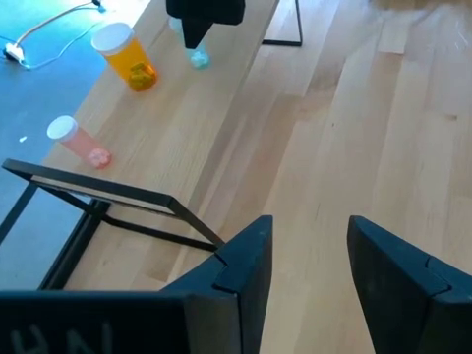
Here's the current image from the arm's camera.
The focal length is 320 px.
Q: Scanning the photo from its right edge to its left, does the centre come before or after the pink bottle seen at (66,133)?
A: Before
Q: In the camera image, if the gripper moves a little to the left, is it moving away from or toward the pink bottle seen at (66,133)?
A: Toward
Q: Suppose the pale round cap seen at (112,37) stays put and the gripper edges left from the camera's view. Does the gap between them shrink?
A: Yes
